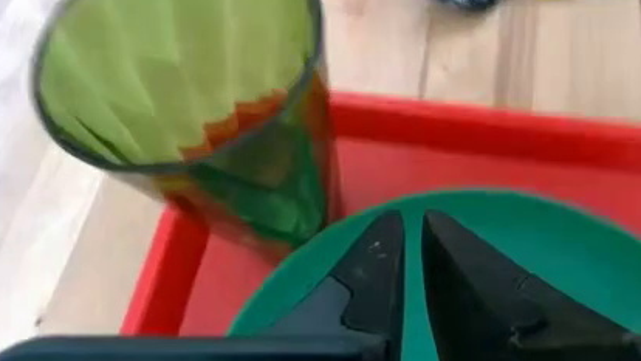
Q1. the depth at the cup at [185, 87]? (Unit: cm)
A1. Looks like 20.9 cm.

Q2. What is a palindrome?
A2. A palindrome is a word or phrase that reads the same forwards and backwards.

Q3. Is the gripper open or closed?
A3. Slightly open, nearly closed.

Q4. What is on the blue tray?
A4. The tray is red, not blue; a round green object and a cup are on it.

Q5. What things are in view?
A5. A green translucent cup, a round green object like a plate, a red tray, a light wooden surface, a small dark object at the top edge, and the black gripper.

